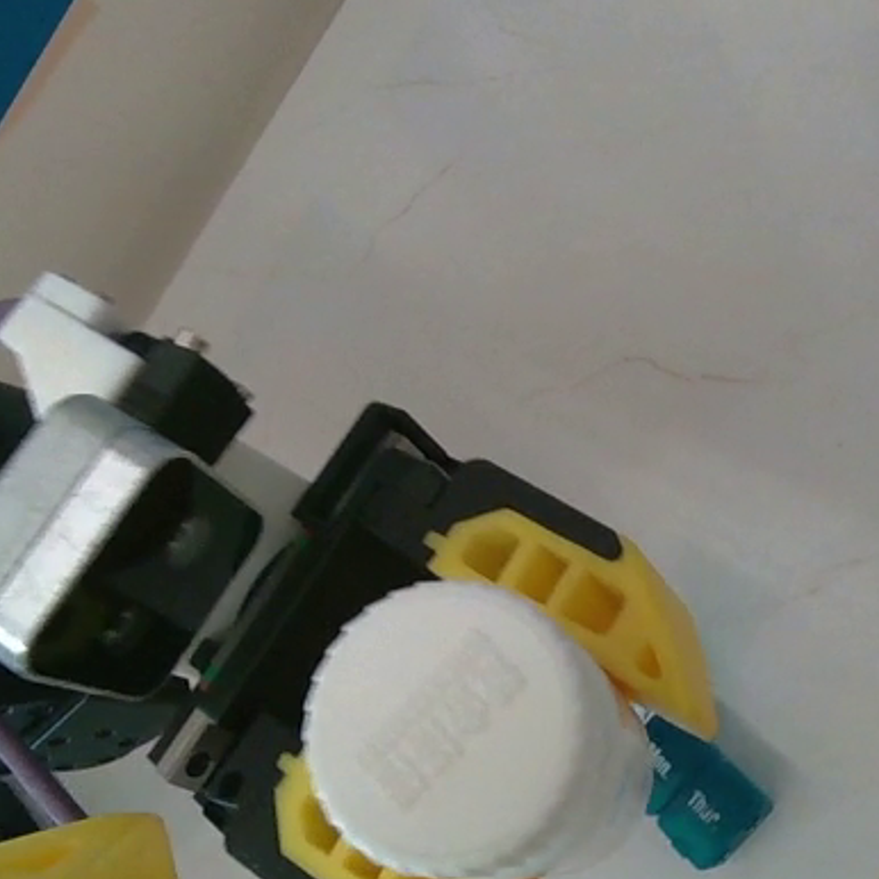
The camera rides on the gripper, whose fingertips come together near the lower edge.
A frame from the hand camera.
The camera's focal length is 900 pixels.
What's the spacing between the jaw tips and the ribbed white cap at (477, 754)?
27 millimeters

